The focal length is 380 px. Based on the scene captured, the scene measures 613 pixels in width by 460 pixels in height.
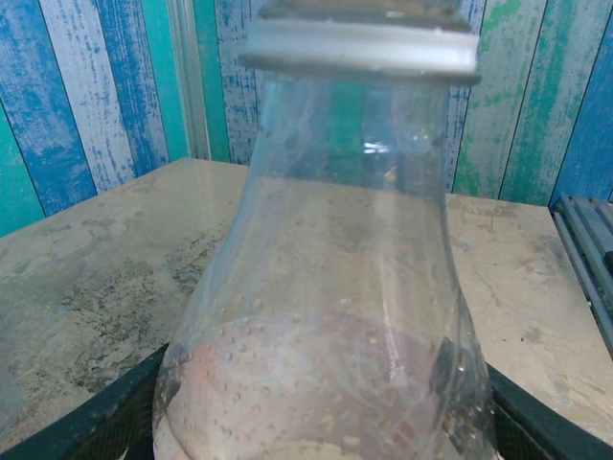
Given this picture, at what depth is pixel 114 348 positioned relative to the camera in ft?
1.067

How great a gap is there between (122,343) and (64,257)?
19.6 centimetres

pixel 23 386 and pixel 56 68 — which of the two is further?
pixel 56 68

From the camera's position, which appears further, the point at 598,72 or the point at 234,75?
the point at 234,75

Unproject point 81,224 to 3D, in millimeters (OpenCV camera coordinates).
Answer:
(-326, -8, 534)

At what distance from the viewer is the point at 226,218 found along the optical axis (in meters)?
0.552

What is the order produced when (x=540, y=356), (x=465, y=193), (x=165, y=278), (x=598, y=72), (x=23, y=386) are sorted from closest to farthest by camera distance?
(x=23, y=386)
(x=540, y=356)
(x=165, y=278)
(x=598, y=72)
(x=465, y=193)

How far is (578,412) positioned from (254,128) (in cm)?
71.0

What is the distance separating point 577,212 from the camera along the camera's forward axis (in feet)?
1.942

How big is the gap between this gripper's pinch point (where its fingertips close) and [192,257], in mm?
389

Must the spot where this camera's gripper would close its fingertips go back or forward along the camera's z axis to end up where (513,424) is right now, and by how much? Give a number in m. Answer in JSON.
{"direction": "back", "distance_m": 0.037}

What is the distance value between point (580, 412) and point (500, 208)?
0.373 metres

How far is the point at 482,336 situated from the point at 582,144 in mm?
444

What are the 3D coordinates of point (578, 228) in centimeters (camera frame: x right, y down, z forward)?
(38.5, -0.3, 52.7)

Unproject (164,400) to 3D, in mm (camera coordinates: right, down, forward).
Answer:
(-28, 33, 73)

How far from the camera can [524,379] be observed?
0.974 feet

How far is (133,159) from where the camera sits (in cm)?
71.1

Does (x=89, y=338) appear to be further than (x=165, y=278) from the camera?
No

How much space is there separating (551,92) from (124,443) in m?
0.700

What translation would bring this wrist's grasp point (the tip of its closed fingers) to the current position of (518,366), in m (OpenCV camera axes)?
(0.174, 0.080, 0.212)

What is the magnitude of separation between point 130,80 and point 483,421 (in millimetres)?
769

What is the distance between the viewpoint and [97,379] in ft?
0.968

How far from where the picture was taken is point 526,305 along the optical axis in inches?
14.89

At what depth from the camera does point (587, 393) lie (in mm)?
285

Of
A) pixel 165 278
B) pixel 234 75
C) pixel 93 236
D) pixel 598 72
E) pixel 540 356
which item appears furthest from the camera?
pixel 234 75

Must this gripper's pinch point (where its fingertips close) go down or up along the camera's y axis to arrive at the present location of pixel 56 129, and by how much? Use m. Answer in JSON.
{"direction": "up", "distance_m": 0.187}

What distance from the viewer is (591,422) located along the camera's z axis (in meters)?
0.264
